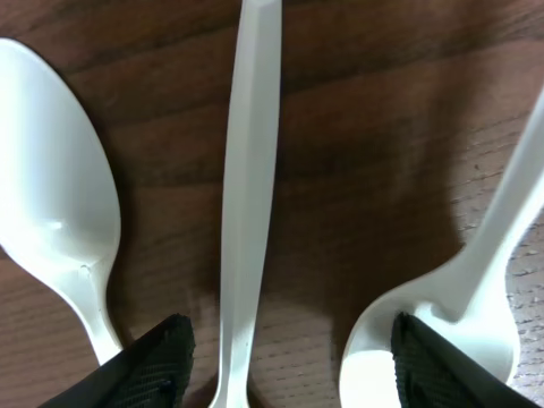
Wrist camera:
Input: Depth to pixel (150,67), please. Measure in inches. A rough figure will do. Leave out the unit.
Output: 3
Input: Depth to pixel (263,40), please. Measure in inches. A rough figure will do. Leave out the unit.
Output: 3
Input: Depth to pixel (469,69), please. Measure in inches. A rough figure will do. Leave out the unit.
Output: 3
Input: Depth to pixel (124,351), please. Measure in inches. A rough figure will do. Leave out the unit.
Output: 3
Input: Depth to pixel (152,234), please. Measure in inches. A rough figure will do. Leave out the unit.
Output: 4
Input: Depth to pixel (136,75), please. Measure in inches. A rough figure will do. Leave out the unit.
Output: 3
